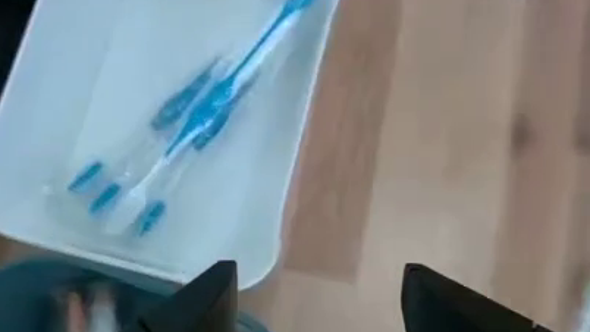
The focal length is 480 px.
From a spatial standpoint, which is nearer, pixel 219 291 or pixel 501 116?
pixel 219 291

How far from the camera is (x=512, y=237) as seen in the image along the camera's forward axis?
1.004ft

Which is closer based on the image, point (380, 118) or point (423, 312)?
point (423, 312)

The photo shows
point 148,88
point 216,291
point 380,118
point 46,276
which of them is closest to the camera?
point 216,291

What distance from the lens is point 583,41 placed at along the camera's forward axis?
1.123 ft

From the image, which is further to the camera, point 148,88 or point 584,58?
point 584,58

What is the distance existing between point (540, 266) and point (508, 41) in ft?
0.498

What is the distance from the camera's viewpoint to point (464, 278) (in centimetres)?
29.7

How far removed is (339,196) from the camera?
0.298 meters

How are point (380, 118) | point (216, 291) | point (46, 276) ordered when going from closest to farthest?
point (216, 291) → point (46, 276) → point (380, 118)

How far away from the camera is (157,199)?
272 mm

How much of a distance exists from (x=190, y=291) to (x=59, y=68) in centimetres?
19.7

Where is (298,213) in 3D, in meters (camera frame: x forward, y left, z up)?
(0.292, -0.002, -0.030)

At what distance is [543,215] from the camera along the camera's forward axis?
0.312 m

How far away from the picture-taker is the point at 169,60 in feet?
0.954

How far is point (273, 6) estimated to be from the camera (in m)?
0.308

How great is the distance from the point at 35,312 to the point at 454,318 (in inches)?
9.32

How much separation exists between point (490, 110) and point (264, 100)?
0.491 ft

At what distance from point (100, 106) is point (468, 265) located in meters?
0.244

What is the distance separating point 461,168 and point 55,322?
0.856ft

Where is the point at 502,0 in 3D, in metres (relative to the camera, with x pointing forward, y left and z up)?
(0.341, -0.143, 0.113)

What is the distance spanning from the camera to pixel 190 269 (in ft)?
0.891

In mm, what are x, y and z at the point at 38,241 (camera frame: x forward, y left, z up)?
(199, 111, -33)
